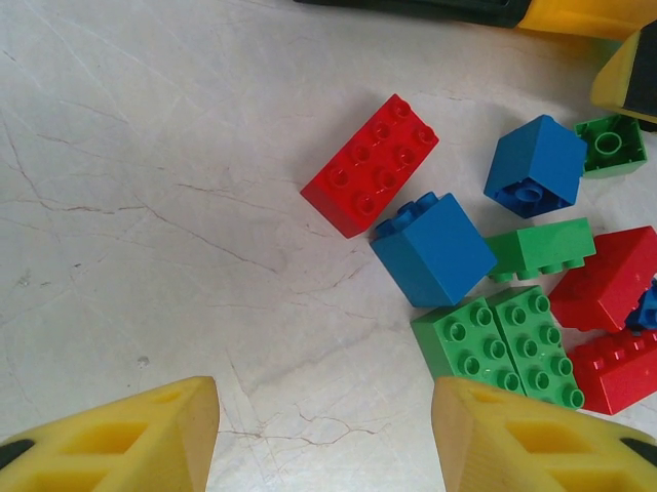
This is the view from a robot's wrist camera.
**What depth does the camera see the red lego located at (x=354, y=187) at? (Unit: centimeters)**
17.3 centimeters

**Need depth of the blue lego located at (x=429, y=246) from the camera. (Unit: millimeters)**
167 millimeters

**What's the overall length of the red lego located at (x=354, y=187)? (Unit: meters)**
0.065 meters

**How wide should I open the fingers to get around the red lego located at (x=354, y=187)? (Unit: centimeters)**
3.0 centimeters

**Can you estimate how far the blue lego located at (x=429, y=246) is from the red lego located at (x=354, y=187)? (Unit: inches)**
1.6 inches

